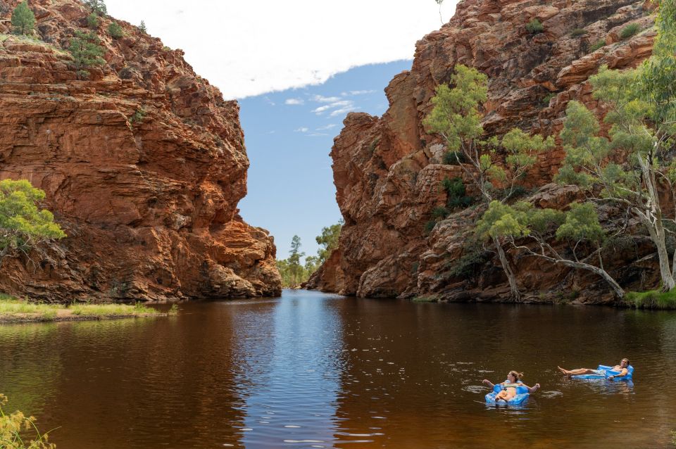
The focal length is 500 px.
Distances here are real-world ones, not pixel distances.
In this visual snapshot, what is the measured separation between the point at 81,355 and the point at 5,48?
6794 cm

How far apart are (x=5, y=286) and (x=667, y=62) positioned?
63168 mm

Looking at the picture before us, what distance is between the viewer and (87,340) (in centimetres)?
2714

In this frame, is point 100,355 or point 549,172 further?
point 549,172

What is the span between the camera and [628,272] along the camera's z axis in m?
49.5

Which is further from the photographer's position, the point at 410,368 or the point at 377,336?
the point at 377,336

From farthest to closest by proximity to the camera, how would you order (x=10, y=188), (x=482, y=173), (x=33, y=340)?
(x=482, y=173) → (x=10, y=188) → (x=33, y=340)

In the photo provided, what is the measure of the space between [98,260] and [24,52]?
31.8 m

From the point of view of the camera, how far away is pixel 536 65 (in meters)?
76.8

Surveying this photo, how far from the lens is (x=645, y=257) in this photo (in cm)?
4838

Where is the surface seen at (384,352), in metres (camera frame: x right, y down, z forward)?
(2.22, 6.17, 23.94)

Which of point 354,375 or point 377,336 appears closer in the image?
point 354,375

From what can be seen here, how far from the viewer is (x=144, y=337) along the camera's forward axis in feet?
95.3

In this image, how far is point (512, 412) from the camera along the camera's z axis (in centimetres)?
1366

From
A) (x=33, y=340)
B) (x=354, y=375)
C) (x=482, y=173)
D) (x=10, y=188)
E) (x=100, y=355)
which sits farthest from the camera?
(x=482, y=173)

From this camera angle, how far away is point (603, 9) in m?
75.3

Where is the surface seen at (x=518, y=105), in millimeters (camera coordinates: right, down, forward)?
(25832, -17070, 71250)

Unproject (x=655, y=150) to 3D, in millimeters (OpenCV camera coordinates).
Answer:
(26227, -6084, 41188)

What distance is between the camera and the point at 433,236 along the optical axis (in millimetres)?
69188

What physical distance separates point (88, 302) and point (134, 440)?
49.5 meters

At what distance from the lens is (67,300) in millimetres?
60688

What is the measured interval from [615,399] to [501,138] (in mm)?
60666

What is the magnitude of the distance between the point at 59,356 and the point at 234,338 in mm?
9805
